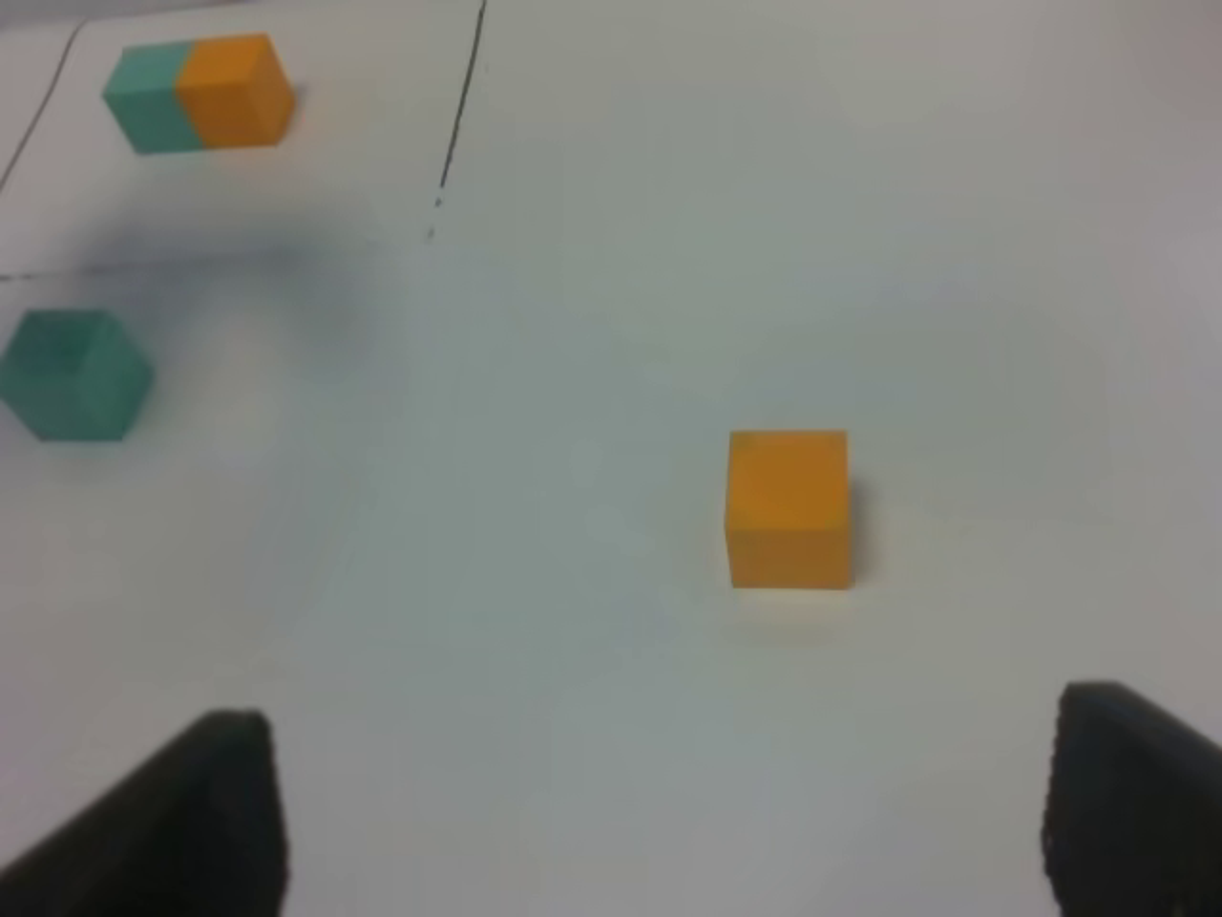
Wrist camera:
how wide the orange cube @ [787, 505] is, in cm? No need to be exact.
4
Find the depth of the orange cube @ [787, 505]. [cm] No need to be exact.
38
